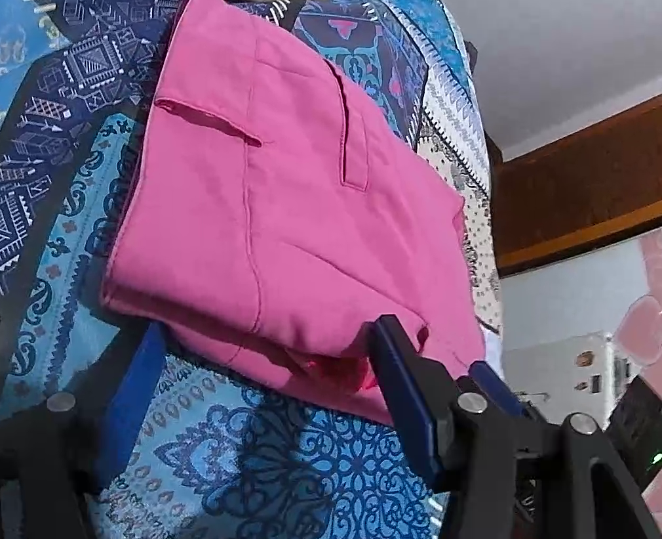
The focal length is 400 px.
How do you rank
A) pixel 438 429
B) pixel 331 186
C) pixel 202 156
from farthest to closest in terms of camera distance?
pixel 331 186 → pixel 202 156 → pixel 438 429

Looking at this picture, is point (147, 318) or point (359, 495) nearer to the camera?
point (147, 318)

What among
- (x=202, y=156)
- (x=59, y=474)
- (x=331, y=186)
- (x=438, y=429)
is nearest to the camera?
(x=59, y=474)

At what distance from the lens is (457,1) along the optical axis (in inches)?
56.72

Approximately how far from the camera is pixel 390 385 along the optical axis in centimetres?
10.5

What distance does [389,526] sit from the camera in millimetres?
143

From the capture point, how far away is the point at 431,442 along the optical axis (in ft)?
0.26

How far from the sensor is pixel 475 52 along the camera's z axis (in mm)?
1636

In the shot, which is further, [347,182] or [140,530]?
[347,182]

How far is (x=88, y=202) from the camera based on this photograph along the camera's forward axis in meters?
0.12

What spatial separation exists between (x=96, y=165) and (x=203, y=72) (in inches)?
2.36

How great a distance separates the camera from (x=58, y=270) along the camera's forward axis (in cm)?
10.7

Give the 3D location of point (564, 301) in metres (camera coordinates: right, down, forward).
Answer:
(0.853, 0.139, 1.293)

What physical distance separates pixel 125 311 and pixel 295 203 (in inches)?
2.87

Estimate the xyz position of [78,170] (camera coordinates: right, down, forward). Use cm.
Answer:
(-9.1, -3.5, 12.3)

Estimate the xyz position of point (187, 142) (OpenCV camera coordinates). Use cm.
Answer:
(-5.1, -4.5, 13.2)

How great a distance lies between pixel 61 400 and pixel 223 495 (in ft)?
0.20

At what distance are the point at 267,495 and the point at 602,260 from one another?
1500mm

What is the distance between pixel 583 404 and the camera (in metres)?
0.82

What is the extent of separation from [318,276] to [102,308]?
0.07 m

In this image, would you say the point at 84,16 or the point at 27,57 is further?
the point at 84,16

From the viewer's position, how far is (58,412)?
0.07m

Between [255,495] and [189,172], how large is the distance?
109mm
